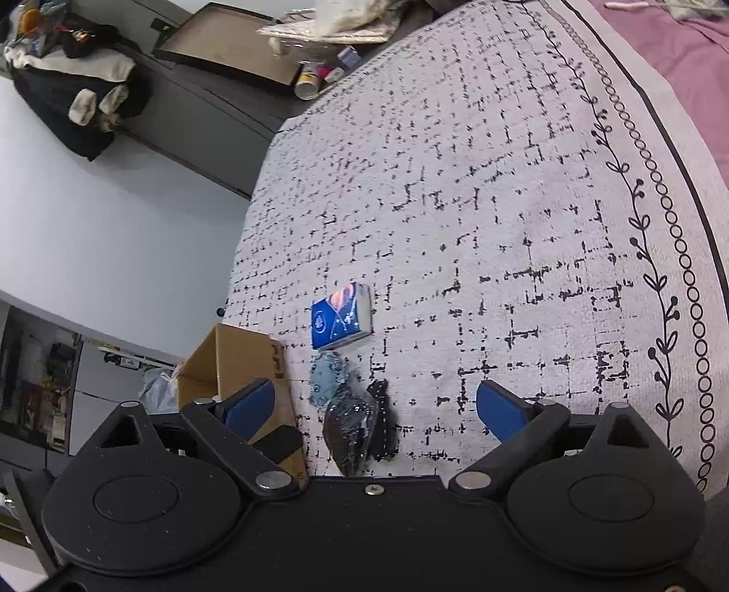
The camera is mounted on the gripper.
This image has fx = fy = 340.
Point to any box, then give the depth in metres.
x=237, y=360, 0.355 m
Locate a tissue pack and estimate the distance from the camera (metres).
x=340, y=317, 0.325 m
